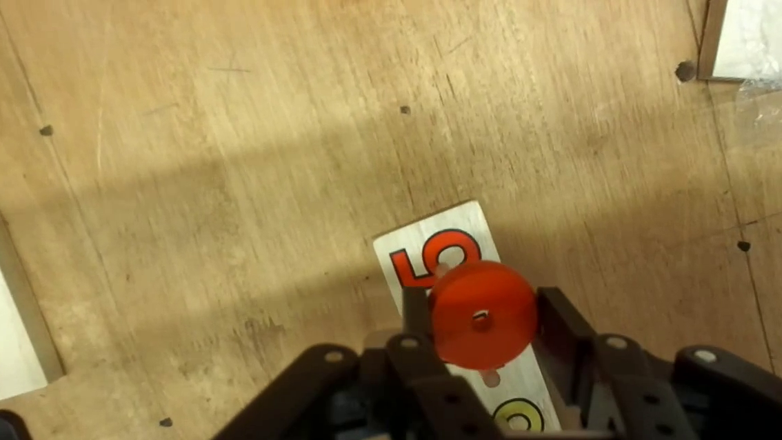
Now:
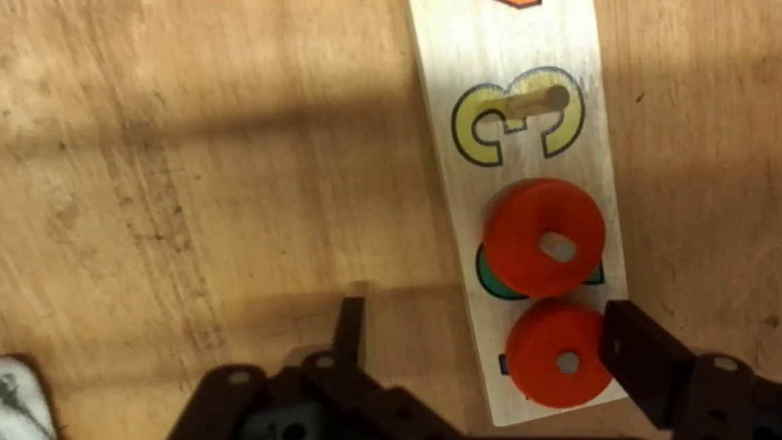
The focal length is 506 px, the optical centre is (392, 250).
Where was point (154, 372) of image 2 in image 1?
out of view
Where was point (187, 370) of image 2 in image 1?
out of view
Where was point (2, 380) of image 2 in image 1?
out of view
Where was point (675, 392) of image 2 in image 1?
on the gripper
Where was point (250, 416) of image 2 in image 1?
on the gripper
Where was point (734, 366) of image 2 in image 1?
on the gripper
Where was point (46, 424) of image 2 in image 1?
out of view
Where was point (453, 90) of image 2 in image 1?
hidden
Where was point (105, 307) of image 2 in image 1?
out of view
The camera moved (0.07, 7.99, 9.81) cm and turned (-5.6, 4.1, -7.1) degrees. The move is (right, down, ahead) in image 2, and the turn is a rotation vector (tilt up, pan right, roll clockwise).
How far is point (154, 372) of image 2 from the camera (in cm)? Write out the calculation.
In image 1: out of view, so can't triangulate
Depth ≈ 17.9 cm
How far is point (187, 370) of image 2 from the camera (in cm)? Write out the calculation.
In image 1: out of view, so can't triangulate
Depth ≈ 18.0 cm
